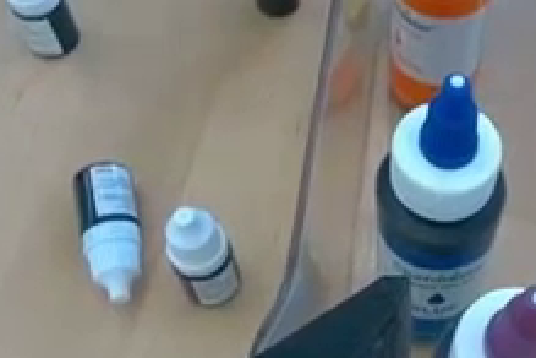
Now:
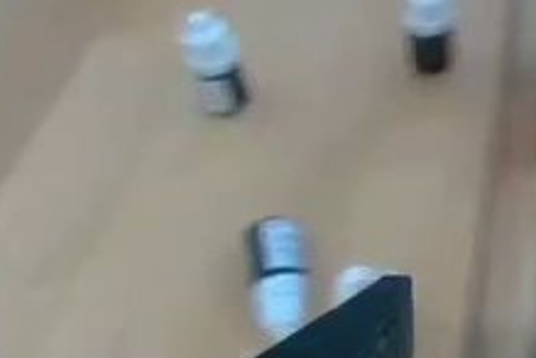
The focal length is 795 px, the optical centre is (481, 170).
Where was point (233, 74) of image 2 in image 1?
[57, 13]
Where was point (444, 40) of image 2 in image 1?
out of view
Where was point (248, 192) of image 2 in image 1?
[78, 136]
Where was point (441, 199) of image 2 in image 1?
[285, 142]
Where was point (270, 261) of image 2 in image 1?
[98, 207]
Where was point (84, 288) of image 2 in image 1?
out of view
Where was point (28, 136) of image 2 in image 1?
out of view
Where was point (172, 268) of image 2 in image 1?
out of view
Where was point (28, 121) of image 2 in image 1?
out of view
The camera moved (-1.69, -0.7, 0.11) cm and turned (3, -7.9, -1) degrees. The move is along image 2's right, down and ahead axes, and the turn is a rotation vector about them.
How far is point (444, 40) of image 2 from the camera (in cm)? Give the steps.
Match in image 1: out of view, so can't triangulate
Depth ≈ 33.5 cm
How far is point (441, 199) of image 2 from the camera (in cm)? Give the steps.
Match in image 1: (285, 142)
Lens distortion: small
Without the rotation = (285, 142) rotated by (-3, 7.9, 1) degrees = (398, 181)
Parallax in x = 398 − 441 = -43 px
Pixels from centre = 398 − 481 = -83 px
Depth = (focal length × move right − pixels from centre × move ahead) / parallax = (795 × (-1.69) − (-83) × 0.11) / (-43) = (-1343.55 − (-9.13)) / (-43) = -1334.42 / (-43) = 31.0 cm
